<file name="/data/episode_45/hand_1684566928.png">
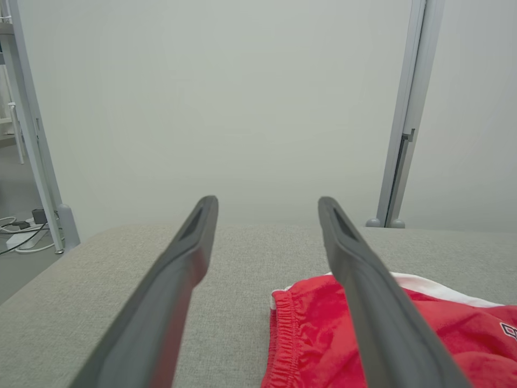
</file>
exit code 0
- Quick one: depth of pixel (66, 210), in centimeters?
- Pixel (66, 210) sits about 90.0 centimetres away.
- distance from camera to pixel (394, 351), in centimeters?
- 5.3 centimetres, roughly.
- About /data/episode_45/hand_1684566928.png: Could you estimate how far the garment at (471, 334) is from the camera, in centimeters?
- About 20.8 centimetres from the camera.
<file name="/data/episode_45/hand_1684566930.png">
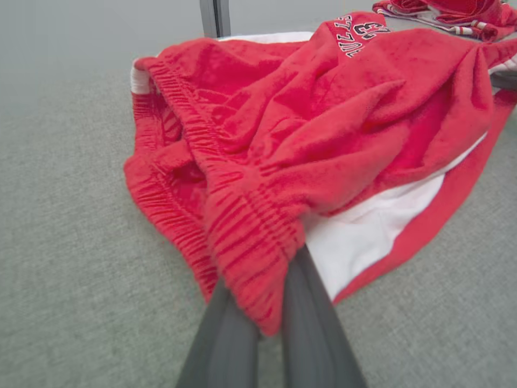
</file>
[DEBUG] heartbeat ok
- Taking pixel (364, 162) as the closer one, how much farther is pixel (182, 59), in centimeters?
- Around 5.6 centimetres deeper.
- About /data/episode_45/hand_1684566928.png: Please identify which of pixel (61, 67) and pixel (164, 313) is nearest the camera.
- It looks like pixel (164, 313) is nearer.
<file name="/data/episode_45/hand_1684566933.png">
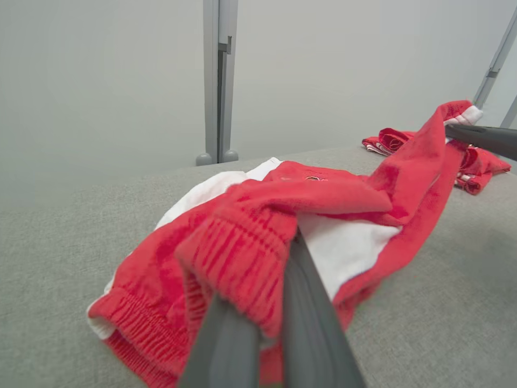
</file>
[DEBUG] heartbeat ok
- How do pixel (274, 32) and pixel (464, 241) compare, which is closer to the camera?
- Pixel (464, 241) sits closer.
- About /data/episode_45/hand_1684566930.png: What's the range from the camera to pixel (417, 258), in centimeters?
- Maybe 12.6 centimetres.
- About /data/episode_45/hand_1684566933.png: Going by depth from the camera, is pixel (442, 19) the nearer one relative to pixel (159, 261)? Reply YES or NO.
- NO
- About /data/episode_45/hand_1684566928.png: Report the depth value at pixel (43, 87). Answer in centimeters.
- I'd say 74.9 centimetres.
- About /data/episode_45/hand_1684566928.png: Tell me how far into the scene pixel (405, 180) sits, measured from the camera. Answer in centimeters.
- 70.8 centimetres or so.
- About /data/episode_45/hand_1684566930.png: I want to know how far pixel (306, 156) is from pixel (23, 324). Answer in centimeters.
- I get 13.8 centimetres.
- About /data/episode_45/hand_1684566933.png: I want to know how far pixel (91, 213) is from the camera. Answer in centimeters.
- It's roughly 26.2 centimetres from the lens.
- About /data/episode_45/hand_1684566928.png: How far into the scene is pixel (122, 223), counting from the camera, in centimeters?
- 88.7 centimetres.
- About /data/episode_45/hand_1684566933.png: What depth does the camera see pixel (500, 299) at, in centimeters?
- The camera is 20.1 centimetres from pixel (500, 299).
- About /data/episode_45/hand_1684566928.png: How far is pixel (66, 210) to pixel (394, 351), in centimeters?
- Around 107.6 centimetres.
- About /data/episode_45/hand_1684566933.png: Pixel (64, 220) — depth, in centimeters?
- The camera is 25.0 centimetres from pixel (64, 220).
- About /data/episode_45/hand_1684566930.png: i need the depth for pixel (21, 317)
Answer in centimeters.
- It's 11.2 centimetres away.
